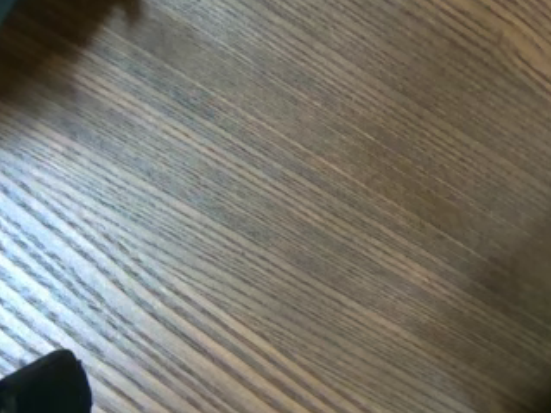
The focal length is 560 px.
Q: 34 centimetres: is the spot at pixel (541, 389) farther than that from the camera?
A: No
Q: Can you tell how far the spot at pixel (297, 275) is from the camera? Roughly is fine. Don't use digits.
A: Nineteen centimetres
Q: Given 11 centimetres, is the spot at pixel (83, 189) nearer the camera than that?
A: No
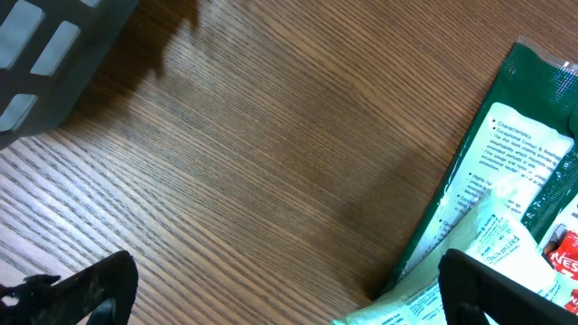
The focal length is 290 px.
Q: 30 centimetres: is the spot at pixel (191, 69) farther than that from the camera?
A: No
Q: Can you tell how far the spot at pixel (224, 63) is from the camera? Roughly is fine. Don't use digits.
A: Eighteen centimetres
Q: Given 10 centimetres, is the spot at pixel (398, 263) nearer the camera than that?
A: No
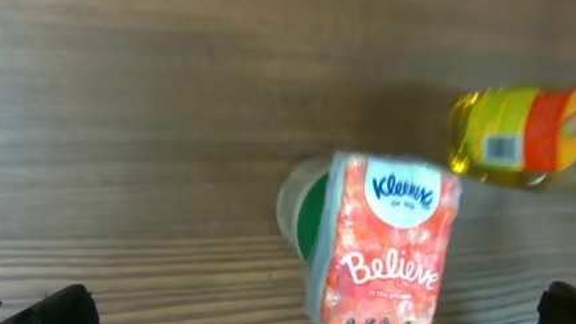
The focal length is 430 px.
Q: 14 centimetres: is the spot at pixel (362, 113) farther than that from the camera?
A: Yes
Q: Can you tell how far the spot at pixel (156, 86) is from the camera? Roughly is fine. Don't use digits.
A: Twenty-six centimetres
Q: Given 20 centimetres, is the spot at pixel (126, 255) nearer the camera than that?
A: No
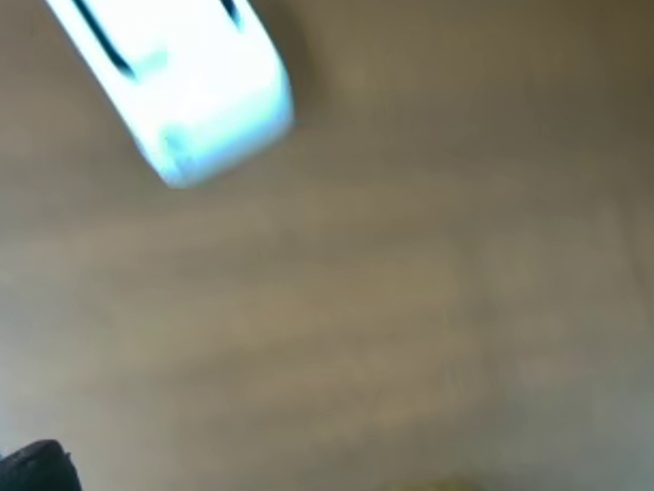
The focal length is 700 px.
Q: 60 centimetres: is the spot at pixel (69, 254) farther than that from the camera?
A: No
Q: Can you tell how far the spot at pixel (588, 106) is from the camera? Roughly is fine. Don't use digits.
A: Forty-five centimetres
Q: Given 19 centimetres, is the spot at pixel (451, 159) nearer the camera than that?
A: No
